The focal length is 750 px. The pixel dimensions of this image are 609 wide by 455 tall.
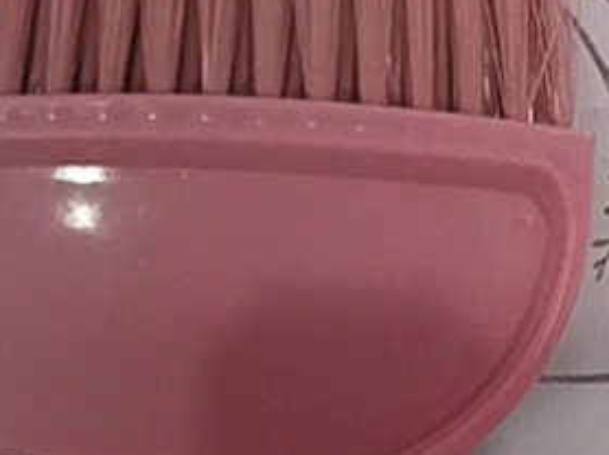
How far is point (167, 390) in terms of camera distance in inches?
3.39

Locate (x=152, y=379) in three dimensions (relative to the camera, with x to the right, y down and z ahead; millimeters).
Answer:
(-18, 18, 86)

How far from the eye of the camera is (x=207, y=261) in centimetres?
8.8

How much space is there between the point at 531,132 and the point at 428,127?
0.047 ft

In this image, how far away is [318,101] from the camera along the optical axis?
0.297 ft

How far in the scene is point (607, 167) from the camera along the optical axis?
109 millimetres

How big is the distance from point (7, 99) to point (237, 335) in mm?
41

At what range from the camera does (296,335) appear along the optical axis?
0.089 m

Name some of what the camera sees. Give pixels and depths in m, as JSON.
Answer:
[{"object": "pink brush", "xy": [167, 285], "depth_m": 0.088}]

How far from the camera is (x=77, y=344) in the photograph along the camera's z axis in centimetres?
8.5

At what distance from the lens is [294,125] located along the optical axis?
8.9cm

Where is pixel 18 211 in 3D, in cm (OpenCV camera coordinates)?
(-3.5, -0.3, 8.6)

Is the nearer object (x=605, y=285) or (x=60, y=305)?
(x=60, y=305)

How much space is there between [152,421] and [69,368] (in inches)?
0.47

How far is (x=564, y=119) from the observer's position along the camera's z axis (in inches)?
3.97

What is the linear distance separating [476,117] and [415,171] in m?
0.011
